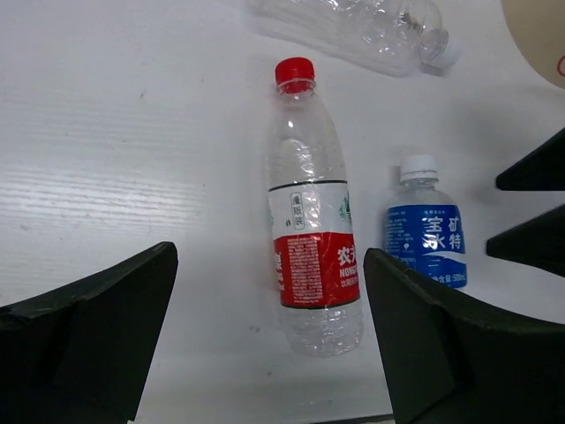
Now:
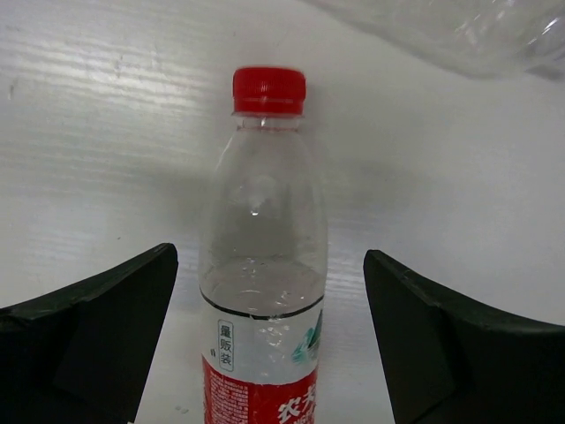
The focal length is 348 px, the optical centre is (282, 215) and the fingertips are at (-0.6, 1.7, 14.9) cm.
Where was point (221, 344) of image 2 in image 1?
[294, 211]
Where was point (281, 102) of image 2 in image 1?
[304, 74]
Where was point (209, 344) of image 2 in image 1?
[284, 219]
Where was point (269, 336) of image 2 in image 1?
[325, 195]
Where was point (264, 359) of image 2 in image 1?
[323, 212]
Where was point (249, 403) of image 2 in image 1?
[318, 249]
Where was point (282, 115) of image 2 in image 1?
[306, 82]
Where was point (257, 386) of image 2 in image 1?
[322, 234]
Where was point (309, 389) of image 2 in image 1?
[352, 246]
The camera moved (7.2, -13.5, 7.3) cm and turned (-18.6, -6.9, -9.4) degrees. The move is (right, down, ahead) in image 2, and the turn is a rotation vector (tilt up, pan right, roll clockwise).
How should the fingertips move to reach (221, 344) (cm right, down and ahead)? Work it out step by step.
In image 1: (294, 211)
Lens distortion: small
With the camera's turn undone = (294, 211) rotated by (18.6, 6.9, 9.4) degrees = (349, 99)
Shift in y = 99 - 344 = -245 px
Pixels from centre = 99 - 215 = -116 px
Depth = (focal length * move down - pixels from centre * move ahead) / shift = (348 * (-13.5) - (-116) * 7.3) / (-245) = (-4698 - (-846.8)) / (-245) = -3851.2 / (-245) = 15.7 cm
Right of the camera = (x - centre x) * depth / focal length = (221 - 282) * 15.7 / 348 = -2.8 cm
Down from the camera = (y - centre y) * depth / focal length = (344 - 215) * 15.7 / 348 = 5.8 cm
Offset = (right, down, depth) - fingertips = (-2.8, 5.8, 15.7) - (-0.6, 1.7, 14.9) = (-2.2, 4.1, 0.8) cm
If I closed now, would that point be between the fingertips? no
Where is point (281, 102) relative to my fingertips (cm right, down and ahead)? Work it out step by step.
In image 1: (304, 74)
Lens distortion: small
With the camera's turn undone = (304, 74) rotated by (18.6, 6.9, 9.4) degrees = (396, -77)
Shift in y = -77 - 102 = -179 px
Pixels from centre = -77 - 215 = -292 px
Depth = (focal length * move down - pixels from centre * move ahead) / shift = (348 * (-13.5) - (-292) * 7.3) / (-179) = (-4698 - (-2131.6)) / (-179) = -2566.4 / (-179) = 14.3 cm
Right of the camera = (x - centre x) * depth / focal length = (281 - 282) * 14.3 / 348 = 0.0 cm
Down from the camera = (y - centre y) * depth / focal length = (102 - 215) * 14.3 / 348 = -4.6 cm
Offset = (right, down, depth) - fingertips = (0.0, -4.6, 14.3) - (-0.6, 1.7, 14.9) = (0.6, -6.3, -0.6) cm
If I closed now, would that point be between the fingertips? no
